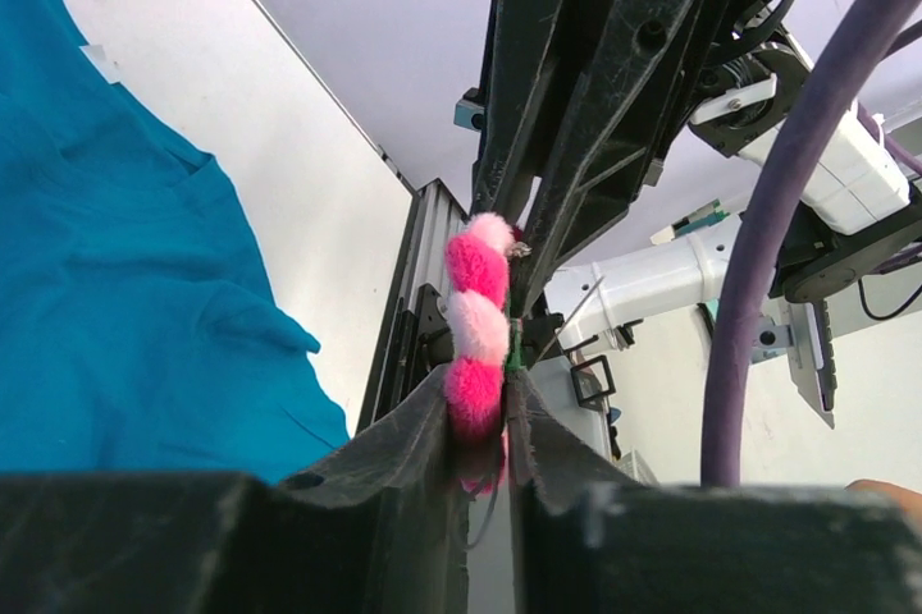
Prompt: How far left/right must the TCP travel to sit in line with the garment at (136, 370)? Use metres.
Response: To line the gripper up with the garment at (136, 370), it needs to move 0.194 m left.

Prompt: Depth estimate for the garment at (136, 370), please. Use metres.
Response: From the look of it, the garment at (136, 370) is 0.298 m from the camera.

